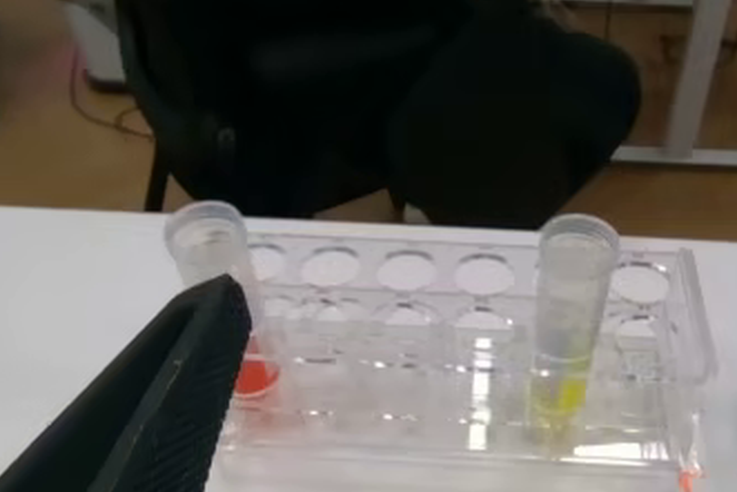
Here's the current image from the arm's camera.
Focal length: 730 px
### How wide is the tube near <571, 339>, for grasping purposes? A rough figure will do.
About 26mm.

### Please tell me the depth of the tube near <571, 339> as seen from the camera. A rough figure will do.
About 304mm.

